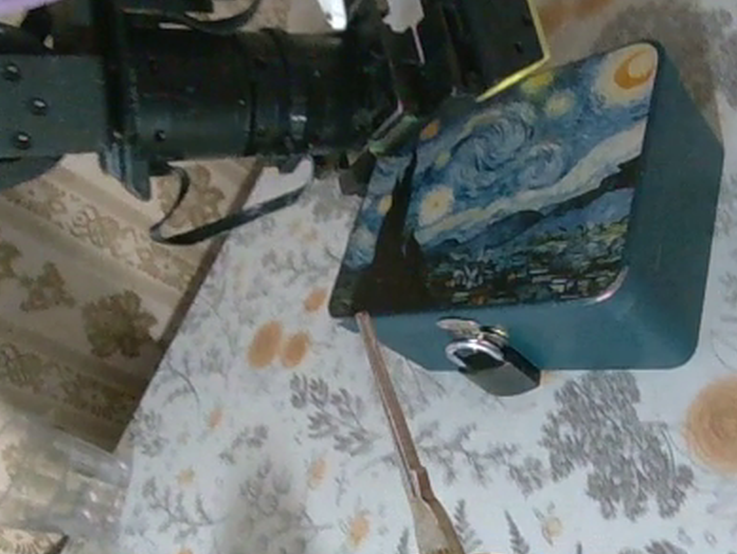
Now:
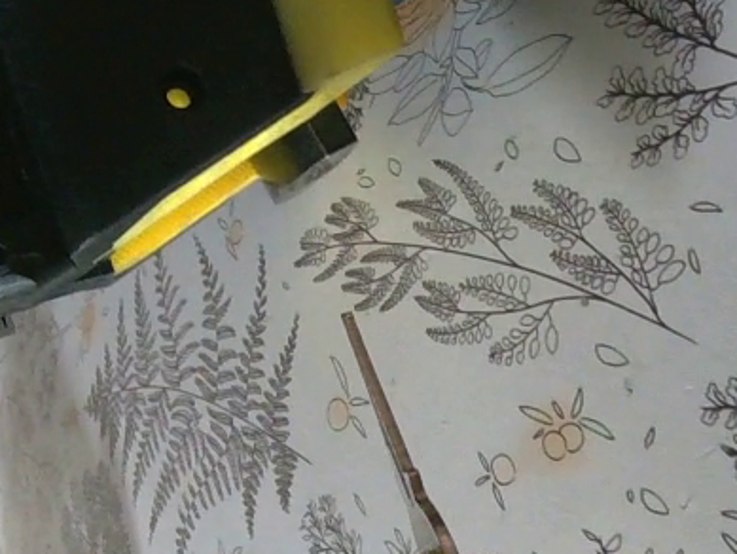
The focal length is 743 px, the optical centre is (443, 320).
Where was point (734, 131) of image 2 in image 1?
out of view
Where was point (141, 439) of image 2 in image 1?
out of view
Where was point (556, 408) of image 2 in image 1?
out of view
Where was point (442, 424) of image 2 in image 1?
out of view
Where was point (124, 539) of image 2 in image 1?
out of view
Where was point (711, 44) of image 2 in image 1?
out of view
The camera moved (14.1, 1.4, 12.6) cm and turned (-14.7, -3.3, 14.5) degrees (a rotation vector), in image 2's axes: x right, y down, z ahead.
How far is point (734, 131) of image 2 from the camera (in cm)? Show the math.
Same point in image 1: out of view, so can't triangulate
Depth: about 10.8 cm
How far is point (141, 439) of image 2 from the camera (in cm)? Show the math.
Same point in image 1: out of view, so can't triangulate
Depth: about 25.7 cm
